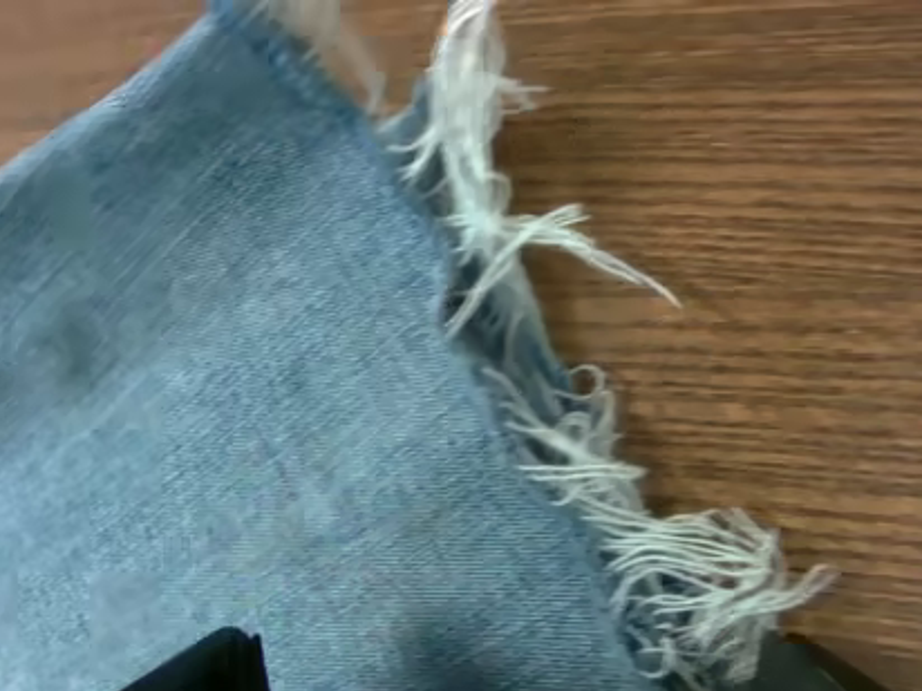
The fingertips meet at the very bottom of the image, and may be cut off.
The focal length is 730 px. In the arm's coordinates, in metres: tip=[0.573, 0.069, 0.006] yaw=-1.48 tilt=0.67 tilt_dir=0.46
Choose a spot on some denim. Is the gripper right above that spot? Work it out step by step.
Denim: pixel (157, 439)
Spot straight below the gripper: (537, 651)
Error right in the picture ≈ -0.074 m
Error up in the picture ≈ 0.035 m
Picture right, in the arm's axes = (cos(yaw), sin(yaw)) = (cos(-1.48), sin(-1.48)) = (0.091, -0.996)
Picture up, in the arm's axes = (-sin(yaw), cos(yaw)) = (0.996, 0.091)
Move = error right · picture right + error up · picture up = -0.074 · (0.091, -0.996) + 0.035 · (0.996, 0.091) = (0.028, 0.077) m
Target = tip + move = (0.573, 0.069) + (0.028, 0.077) = (0.601, 0.146) m
Distance to move = √(0.028² + 0.077²) = 0.082 m
Lined up (within 0.02 m)? 0.082 ≥ 0.02, so no
